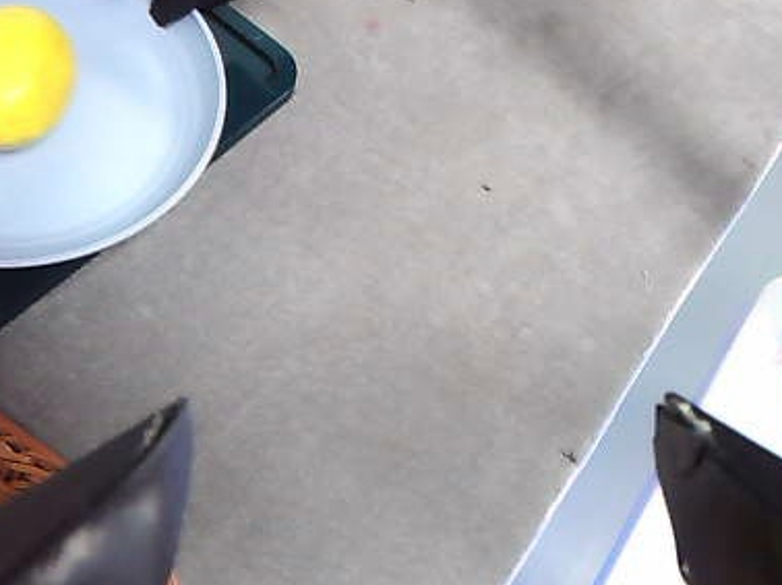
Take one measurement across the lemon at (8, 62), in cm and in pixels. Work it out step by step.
True size ≈ 7.1 cm
Endpoints: (8, 7), (8, 149)
Apparent size = 149 - 7 = 142 px
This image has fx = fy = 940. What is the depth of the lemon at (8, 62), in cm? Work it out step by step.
Distance from the camera = focal length × true size / apparent size = 940 × 7.1 / 142 = 47.0 cm
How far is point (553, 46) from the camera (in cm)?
62.2
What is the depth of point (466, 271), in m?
0.515
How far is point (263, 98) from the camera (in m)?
0.537
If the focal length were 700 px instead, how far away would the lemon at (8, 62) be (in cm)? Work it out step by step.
Distance from the camera = focal length × true size / apparent size = 700 × 7.1 / 142 = 35.0 cm
